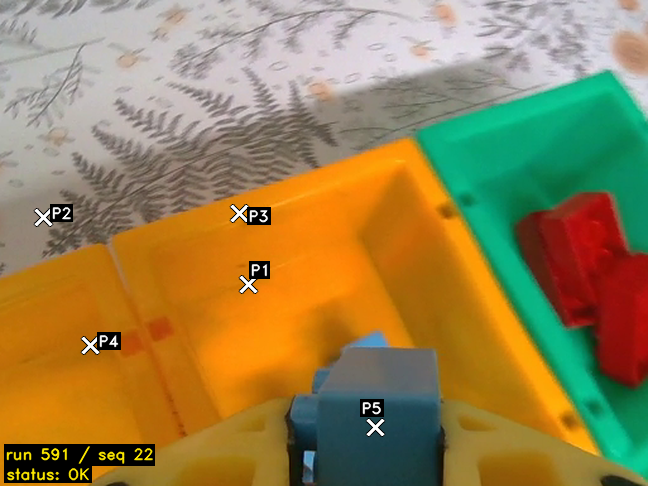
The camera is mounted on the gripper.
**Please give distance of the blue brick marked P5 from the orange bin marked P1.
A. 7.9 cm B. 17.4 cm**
B.

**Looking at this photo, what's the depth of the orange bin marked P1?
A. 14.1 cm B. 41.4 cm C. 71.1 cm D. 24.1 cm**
D.

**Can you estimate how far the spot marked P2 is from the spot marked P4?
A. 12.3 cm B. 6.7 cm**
B.

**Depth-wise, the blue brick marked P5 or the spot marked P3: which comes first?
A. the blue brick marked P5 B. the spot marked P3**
A.

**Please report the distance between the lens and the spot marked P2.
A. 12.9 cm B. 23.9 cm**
B.

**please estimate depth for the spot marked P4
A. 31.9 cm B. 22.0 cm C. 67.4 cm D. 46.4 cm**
B.

